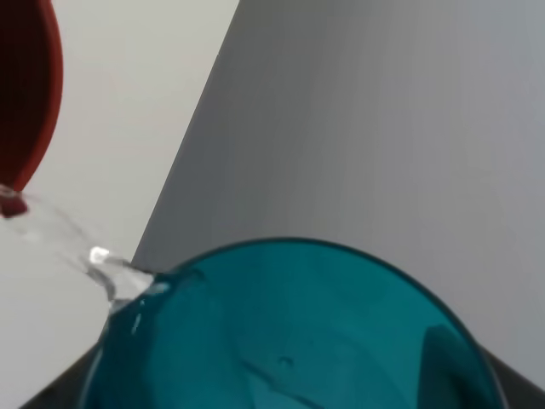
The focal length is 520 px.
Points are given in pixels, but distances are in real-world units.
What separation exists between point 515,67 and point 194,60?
260 mm

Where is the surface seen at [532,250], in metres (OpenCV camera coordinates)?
(0.191, 0.033, 0.388)

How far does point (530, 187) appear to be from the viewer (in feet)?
1.30

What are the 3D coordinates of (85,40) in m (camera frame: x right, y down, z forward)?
(-0.086, -0.075, 0.239)

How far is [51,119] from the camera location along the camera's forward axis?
5.33 inches

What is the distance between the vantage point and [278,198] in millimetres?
446

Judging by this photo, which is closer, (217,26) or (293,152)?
(217,26)

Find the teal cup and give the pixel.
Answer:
(289,341)

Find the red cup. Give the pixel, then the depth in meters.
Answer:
(31,94), 0.136 meters

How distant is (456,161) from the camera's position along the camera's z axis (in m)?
0.41

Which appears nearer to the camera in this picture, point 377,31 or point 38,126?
point 38,126

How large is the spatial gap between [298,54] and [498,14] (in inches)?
6.51

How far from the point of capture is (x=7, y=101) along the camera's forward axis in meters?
0.14

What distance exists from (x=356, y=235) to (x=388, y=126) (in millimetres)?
94

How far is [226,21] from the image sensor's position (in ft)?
1.05

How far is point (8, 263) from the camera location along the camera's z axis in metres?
0.25

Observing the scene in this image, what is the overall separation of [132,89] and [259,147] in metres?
0.20

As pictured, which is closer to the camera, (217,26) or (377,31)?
(217,26)

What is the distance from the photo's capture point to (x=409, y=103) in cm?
43.0
